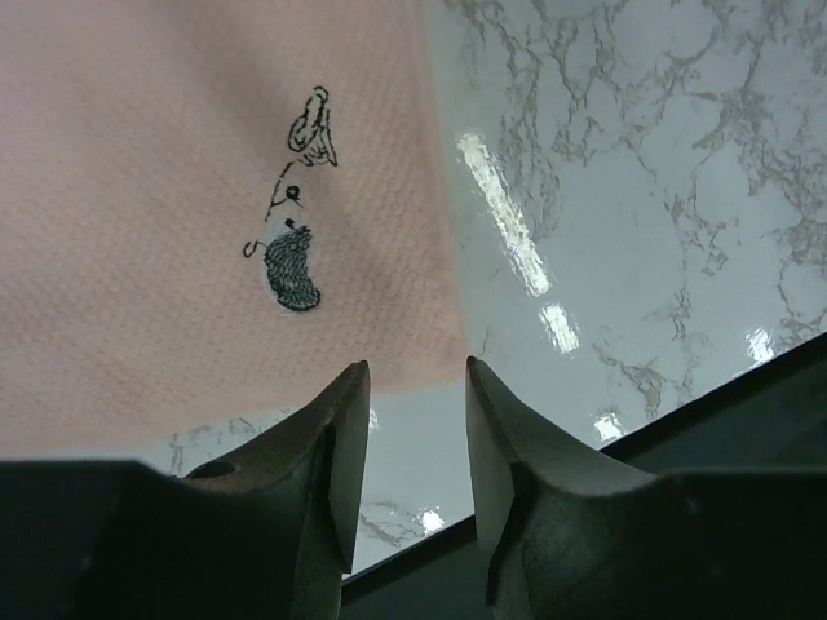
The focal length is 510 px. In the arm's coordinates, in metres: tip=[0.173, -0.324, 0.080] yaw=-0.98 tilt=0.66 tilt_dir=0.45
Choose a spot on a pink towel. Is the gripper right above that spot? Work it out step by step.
Pink towel: pixel (162, 310)
Spot straight below the gripper: (399, 318)
Offset right in the image: about -0.097 m
Offset up in the image: about 0.006 m
Image right, in the arm's axes = (cos(yaw), sin(yaw)) = (cos(-0.98), sin(-0.98)) = (0.557, -0.830)
Image up, in the arm's axes = (-sin(yaw), cos(yaw)) = (0.830, 0.557)
Move = offset right * image right + offset up * image up = -0.097 * (0.557, -0.830) + 0.006 * (0.830, 0.557) = (-0.049, 0.084) m
Goal = tip + move = (0.173, -0.324) + (-0.049, 0.084) = (0.124, -0.240) m
Distance to move = sqrt((-0.049)^2 + 0.084^2) = 0.097 m
Lined up (within 0.02 m)? 0.097 >= 0.02, so no
